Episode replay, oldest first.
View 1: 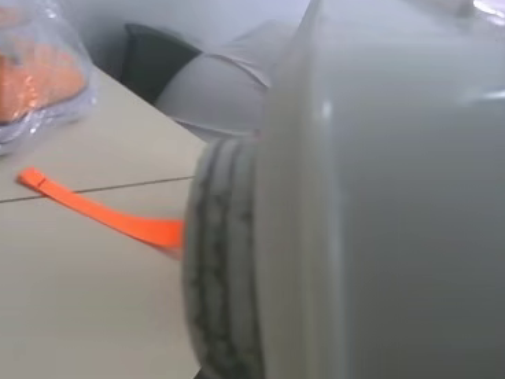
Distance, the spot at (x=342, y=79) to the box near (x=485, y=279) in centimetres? 2.4 centimetres
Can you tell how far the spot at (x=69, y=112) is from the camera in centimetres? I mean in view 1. 50.6 centimetres
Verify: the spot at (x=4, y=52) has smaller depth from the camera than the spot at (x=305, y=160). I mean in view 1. No
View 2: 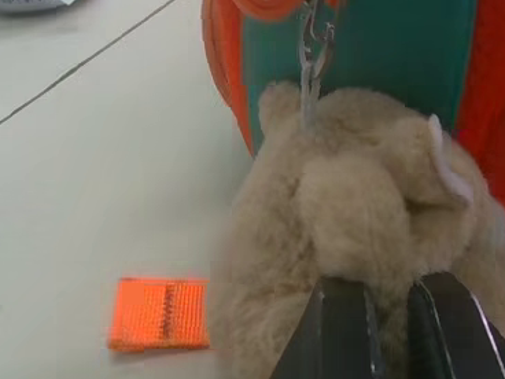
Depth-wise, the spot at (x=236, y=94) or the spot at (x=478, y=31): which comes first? The spot at (x=478, y=31)
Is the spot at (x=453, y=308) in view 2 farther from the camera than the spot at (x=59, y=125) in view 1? No
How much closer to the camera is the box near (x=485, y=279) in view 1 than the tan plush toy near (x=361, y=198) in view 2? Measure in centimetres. 4.2 centimetres
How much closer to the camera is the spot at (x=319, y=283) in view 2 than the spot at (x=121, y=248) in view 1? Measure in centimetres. 30.1 centimetres
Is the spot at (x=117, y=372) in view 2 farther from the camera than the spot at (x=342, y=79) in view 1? Yes
